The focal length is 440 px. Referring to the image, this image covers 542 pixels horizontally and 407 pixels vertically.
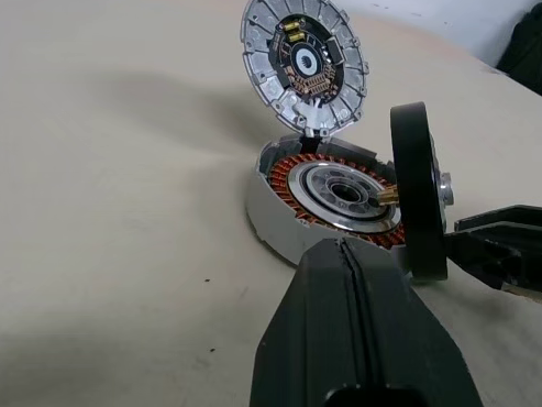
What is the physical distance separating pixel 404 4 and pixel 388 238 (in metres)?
0.724

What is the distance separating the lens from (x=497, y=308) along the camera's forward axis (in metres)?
0.208

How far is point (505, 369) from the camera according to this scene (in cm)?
17.6

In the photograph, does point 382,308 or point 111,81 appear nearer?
point 382,308

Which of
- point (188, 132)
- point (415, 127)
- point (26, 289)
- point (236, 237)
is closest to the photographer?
point (26, 289)

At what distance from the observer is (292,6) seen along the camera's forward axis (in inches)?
9.79

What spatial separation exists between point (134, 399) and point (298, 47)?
0.201 m

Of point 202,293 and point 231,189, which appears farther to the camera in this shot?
point 231,189

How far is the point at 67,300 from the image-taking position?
0.490 ft

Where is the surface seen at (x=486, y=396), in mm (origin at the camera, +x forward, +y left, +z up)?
(162, -85, -76)

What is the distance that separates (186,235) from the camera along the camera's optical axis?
0.192 metres

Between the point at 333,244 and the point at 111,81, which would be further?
the point at 111,81

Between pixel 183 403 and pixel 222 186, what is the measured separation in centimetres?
12.1

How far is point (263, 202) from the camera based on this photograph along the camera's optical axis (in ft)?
0.637

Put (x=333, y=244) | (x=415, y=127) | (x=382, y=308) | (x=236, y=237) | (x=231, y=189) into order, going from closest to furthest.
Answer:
(x=382, y=308) < (x=333, y=244) < (x=415, y=127) < (x=236, y=237) < (x=231, y=189)

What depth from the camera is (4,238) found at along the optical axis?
0.165 metres

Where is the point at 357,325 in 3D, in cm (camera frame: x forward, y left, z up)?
(6.4, -1.3, -1.8)

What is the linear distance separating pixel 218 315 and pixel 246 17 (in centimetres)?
15.4

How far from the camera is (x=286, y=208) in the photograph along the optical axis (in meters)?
0.181

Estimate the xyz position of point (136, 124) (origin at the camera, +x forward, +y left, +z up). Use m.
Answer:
(0.254, 0.076, 0.045)

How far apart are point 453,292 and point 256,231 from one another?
0.337 ft

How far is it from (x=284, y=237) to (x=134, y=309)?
6.7 cm

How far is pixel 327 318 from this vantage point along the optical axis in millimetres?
66
